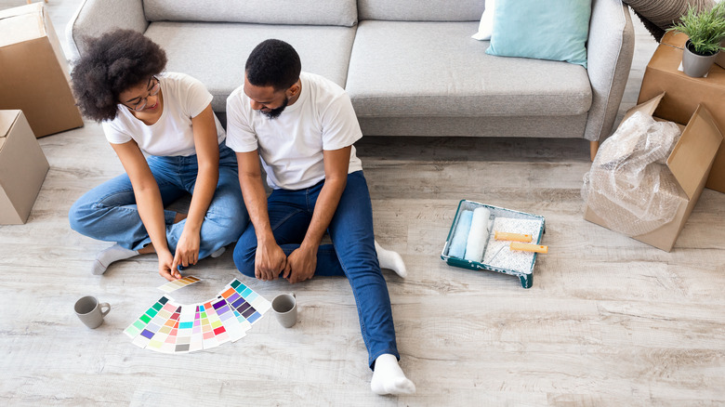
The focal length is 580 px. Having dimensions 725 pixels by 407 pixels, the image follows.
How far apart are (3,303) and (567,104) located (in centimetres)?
215

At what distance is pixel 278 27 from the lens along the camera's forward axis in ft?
8.45

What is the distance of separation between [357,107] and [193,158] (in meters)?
0.64

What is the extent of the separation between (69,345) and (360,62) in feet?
4.79

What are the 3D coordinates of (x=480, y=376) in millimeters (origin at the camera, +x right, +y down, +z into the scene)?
(351, 518, 1746)

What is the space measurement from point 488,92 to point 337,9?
795 mm

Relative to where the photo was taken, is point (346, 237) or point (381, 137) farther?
point (381, 137)

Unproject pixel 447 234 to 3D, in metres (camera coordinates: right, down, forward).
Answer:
(0.32, 0.12, 2.19)

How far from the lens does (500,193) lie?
2.33 m

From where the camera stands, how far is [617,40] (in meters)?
2.05

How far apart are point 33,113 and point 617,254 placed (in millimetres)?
2521

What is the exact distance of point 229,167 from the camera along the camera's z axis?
2.18 m

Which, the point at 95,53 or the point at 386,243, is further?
the point at 386,243

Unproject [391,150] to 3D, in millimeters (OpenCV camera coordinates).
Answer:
(129, -235, 2574)

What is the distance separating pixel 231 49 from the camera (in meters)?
2.43

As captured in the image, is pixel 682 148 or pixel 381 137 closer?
pixel 682 148

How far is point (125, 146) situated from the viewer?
1967 mm

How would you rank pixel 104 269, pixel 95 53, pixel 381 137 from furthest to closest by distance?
pixel 381 137 → pixel 104 269 → pixel 95 53

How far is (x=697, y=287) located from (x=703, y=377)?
1.16 ft

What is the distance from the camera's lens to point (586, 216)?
218cm

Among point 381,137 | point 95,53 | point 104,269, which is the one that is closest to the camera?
point 95,53

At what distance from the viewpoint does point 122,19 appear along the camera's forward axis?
2.44m

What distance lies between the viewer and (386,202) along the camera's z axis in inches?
91.4
